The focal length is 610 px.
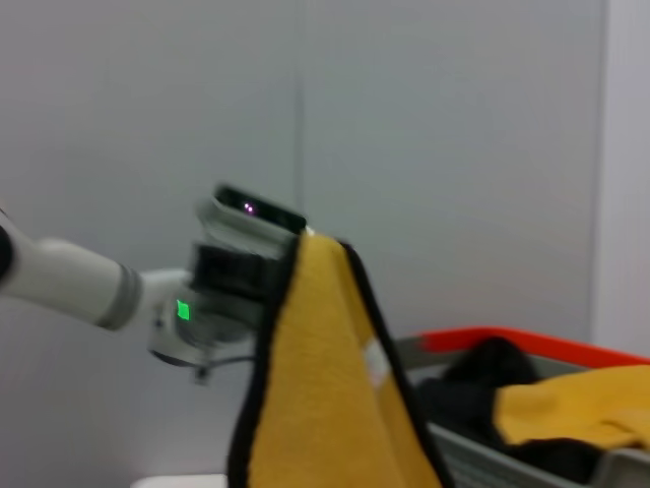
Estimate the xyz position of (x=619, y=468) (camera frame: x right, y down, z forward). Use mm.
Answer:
(179, 139, 388)

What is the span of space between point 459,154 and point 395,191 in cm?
9.5

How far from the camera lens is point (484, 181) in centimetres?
77.0

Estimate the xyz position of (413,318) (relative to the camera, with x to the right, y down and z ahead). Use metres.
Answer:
(0.101, 0.090, 0.759)

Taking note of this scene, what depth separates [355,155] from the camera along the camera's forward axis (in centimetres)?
71.8

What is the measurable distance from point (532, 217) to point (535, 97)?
15.1cm

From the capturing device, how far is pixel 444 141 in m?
0.75

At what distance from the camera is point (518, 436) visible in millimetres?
512

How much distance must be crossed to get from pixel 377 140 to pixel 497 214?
0.607 ft

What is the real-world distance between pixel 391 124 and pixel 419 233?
0.14 meters

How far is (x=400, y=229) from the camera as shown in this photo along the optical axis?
74.4cm

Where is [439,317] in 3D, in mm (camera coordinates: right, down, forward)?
(134, 90, 769)

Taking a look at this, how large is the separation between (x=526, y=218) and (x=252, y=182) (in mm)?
357

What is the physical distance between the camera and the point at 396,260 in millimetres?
747

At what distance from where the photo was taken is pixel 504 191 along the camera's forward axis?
78.0 cm

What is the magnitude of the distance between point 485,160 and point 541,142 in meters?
0.08

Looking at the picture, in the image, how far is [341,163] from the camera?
0.71m

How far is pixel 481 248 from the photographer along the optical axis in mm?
778
